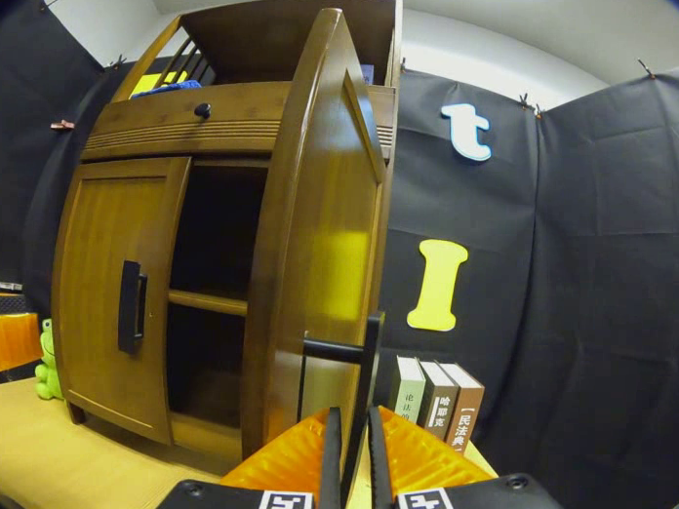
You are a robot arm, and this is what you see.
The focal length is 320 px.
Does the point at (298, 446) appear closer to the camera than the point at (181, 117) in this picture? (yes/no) Yes.
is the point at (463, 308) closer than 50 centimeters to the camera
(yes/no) No.
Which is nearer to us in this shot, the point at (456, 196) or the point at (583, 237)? The point at (583, 237).
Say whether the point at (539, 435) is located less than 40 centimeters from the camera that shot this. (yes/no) No.
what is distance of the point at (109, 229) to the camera Around 38.2 centimeters.
